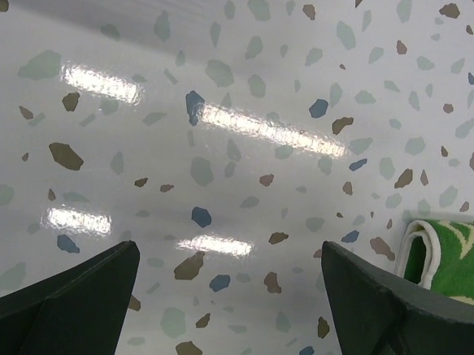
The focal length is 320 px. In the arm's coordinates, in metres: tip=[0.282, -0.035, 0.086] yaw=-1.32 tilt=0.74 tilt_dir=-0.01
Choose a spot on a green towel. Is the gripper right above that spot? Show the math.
Green towel: pixel (450, 257)
Going straight down, the gripper lands at: (208, 216)
Error right in the picture ~ 0.192 m
Error up in the picture ~ -0.038 m
Picture right, in the arm's axes = (cos(yaw), sin(yaw)) = (cos(-1.32), sin(-1.32)) = (0.248, -0.969)
Picture up, in the arm's axes = (-sin(yaw), cos(yaw)) = (0.969, 0.248)
Move = error right * picture right + error up * picture up = 0.192 * (0.248, -0.969) + (-0.038) * (0.969, 0.248) = (0.011, -0.195) m
New position = tip + move = (0.282, -0.035) + (0.011, -0.195) = (0.293, -0.230) m
Length of the move = sqrt(0.011**2 + (-0.195)**2) = 0.195 m
Lined up (within 0.02 m)? 0.195 >= 0.02, so no
